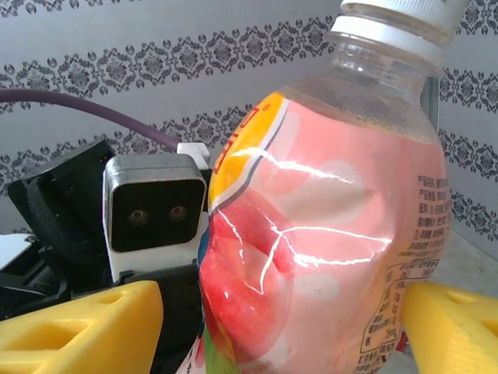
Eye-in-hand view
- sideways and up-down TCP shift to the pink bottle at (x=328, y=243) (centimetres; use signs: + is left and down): [-0.9, -2.6]
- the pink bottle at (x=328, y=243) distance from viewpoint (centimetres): 7.3
